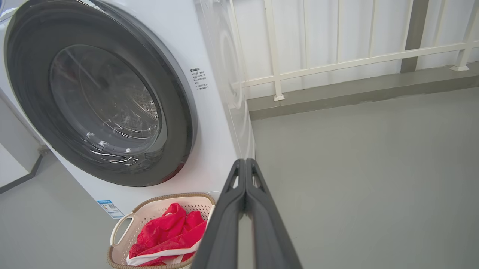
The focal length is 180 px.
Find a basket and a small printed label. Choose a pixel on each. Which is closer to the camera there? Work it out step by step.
Basket: pixel (195, 201), depth ≈ 62.3 cm
Small printed label: pixel (198, 76), depth ≈ 40.9 cm
Comparison: 40.9 < 62.3
Closer to the camera: small printed label
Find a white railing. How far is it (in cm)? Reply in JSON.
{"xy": [301, 72], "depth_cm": 127.5}
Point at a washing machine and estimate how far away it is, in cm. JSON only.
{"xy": [120, 68], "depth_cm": 44.6}
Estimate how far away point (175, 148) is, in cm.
49.9
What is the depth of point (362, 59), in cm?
119.6
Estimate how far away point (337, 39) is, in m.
1.151
